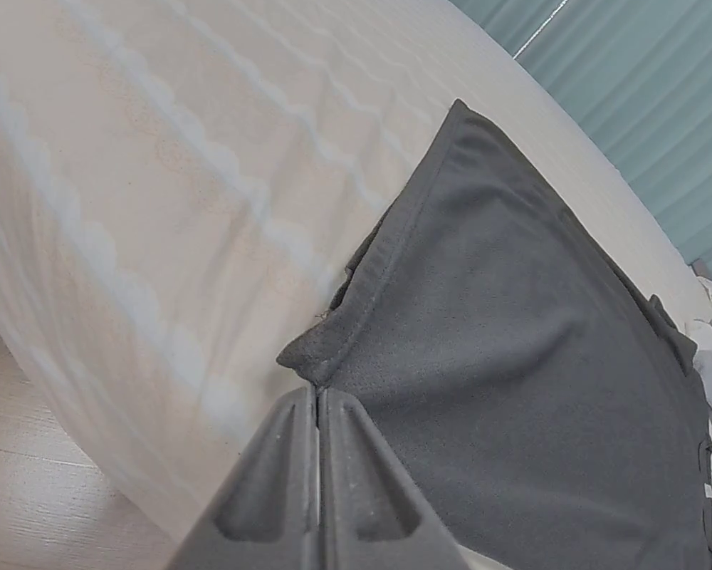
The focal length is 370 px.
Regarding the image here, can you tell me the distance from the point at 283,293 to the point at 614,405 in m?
0.30

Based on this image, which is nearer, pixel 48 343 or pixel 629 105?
pixel 48 343

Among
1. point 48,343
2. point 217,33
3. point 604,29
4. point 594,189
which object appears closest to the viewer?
point 48,343

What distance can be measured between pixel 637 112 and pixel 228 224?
5.921ft

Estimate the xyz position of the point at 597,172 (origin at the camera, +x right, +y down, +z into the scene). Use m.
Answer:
(0.607, -0.253, 0.803)

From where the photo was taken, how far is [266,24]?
265mm

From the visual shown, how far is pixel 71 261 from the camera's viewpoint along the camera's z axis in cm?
13.3

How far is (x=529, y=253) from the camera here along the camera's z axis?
31.7 cm

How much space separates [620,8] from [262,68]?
66.47 inches

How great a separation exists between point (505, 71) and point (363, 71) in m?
0.67

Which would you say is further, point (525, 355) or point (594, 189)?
point (594, 189)

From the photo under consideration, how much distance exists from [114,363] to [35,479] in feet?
1.35

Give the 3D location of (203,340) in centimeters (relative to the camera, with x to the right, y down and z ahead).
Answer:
(-6.0, 2.3, 14.1)

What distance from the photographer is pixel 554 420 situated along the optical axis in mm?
234

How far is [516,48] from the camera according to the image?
133.9cm

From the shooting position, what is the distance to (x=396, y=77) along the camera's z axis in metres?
0.35

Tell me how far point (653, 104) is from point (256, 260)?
1.82 meters

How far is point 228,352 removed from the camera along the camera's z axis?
0.475ft

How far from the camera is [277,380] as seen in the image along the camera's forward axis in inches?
5.92

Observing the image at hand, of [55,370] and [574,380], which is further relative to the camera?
[574,380]

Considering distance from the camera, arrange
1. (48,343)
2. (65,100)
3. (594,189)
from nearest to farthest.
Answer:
(65,100), (48,343), (594,189)

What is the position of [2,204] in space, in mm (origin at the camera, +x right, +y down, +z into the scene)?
(-187, -34, 142)

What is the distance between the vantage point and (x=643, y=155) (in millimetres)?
1342
